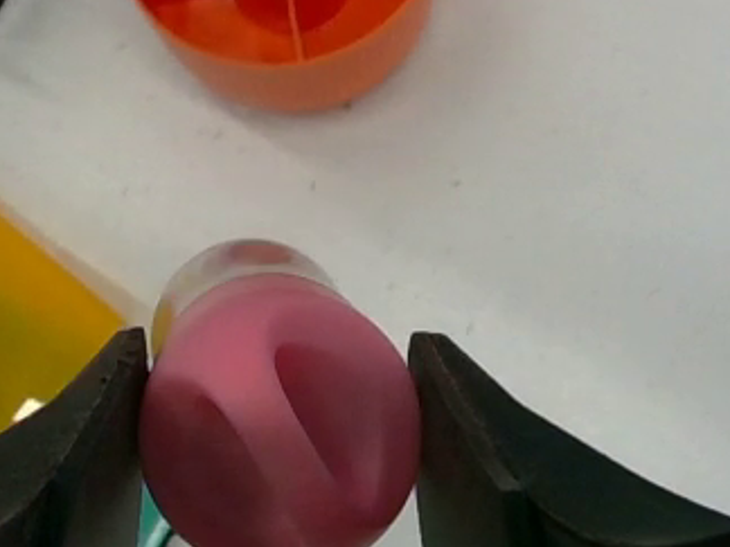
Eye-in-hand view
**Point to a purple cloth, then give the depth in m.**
Not in this picture

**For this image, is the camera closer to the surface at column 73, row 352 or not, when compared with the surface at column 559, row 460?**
No

